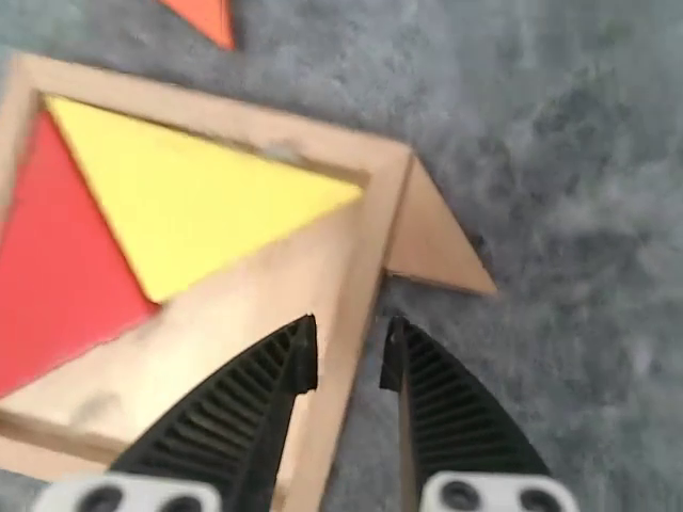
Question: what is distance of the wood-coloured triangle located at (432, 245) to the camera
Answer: 14.3 centimeters.

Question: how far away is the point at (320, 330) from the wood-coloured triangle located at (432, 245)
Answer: It's about 4.2 centimeters.

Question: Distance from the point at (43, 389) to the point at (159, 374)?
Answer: About 3.8 centimeters, straight-line.

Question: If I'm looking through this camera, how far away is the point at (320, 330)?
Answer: Looks like 14.5 centimeters.

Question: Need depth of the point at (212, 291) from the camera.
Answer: Estimated at 14.7 centimeters.

